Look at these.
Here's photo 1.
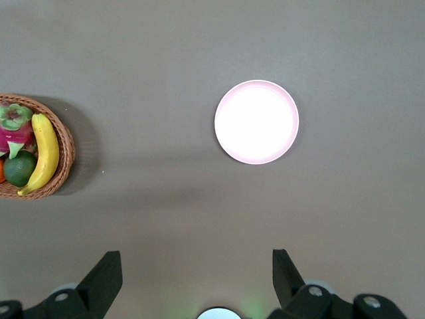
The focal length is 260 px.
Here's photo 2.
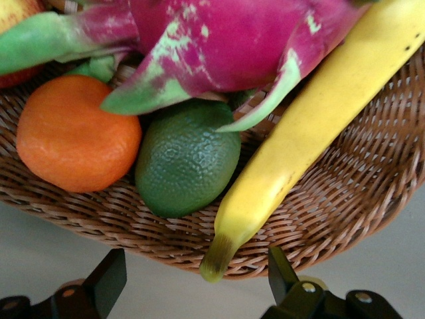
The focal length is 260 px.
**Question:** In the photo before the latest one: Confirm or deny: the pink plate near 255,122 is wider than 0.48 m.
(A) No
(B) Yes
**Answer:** (A)

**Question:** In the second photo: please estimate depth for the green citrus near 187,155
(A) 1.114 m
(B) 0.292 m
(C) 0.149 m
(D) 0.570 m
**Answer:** (C)

